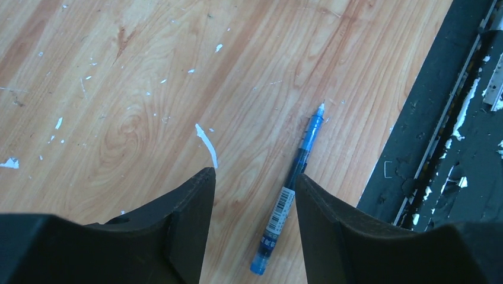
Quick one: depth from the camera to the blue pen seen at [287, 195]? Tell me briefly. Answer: Somewhere near 16.6 cm.
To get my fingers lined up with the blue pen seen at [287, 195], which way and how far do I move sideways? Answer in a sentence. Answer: My estimate is 2.1 cm to the right.
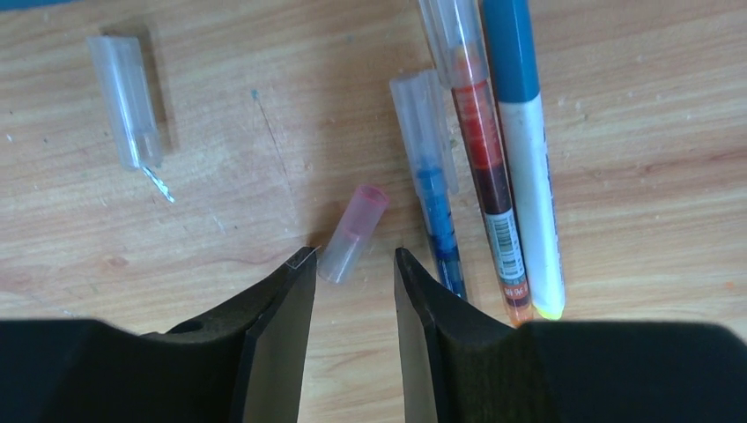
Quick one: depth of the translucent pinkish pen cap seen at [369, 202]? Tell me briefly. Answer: Somewhere near 13.8 cm.
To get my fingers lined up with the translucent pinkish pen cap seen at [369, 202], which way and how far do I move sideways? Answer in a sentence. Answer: My estimate is 0.6 cm to the right.
